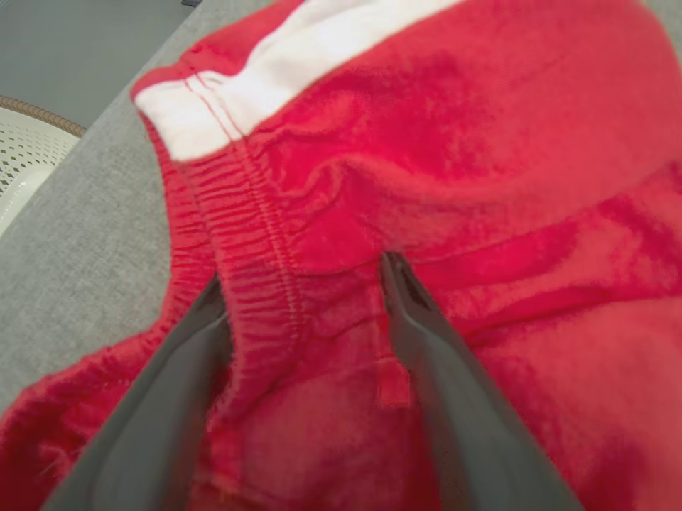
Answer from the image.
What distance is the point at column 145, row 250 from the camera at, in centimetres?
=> The depth is 10 cm.
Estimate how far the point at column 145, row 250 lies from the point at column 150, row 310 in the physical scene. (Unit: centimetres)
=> roughly 2 cm
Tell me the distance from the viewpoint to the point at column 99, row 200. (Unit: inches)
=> That's 4 in.
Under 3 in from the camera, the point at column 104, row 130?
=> nope
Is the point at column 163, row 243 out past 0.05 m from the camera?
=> yep
